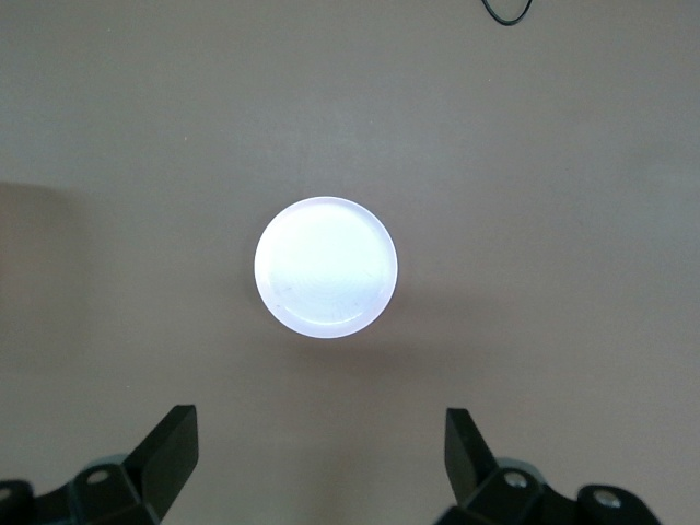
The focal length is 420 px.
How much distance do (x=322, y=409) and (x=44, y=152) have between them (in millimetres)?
505

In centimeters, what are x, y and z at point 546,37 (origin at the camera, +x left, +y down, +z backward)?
(-24.6, -28.8, -53.3)

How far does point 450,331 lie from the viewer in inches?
22.79

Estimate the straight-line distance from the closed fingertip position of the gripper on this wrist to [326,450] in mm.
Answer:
481

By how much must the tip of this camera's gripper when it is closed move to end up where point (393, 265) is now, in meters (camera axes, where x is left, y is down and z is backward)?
(-0.064, -0.058, -0.389)

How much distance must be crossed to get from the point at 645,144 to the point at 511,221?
20.0 cm

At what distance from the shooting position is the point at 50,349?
0.58 m

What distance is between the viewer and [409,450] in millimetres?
599

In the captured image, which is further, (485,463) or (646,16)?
(646,16)

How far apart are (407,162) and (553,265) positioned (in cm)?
24.1

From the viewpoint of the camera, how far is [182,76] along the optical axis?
53.8cm

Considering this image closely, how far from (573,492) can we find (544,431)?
106mm

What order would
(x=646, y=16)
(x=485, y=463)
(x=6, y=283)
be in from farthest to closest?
(x=6, y=283) > (x=646, y=16) > (x=485, y=463)

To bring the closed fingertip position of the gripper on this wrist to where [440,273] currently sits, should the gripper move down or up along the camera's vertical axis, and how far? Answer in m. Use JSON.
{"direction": "up", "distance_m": 0.047}

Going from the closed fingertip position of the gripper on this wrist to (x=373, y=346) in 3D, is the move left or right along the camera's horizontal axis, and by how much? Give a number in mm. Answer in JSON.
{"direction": "right", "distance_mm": 40}

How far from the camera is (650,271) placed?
569 mm

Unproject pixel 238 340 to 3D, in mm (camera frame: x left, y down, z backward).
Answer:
(156, 105, -580)

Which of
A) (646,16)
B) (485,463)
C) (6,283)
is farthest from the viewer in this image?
(6,283)

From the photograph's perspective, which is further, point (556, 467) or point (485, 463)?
point (556, 467)

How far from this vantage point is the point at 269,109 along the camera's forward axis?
54.3 cm

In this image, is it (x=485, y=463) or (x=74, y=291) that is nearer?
(x=485, y=463)

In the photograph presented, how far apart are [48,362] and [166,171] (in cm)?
31.6

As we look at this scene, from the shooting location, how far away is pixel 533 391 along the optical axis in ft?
1.93

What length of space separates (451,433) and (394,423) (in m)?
0.48

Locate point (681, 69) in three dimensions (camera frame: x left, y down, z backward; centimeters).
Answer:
(-42.1, -24.9, -53.7)

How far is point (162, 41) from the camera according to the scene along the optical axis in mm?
532

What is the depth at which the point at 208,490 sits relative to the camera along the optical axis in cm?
60.6
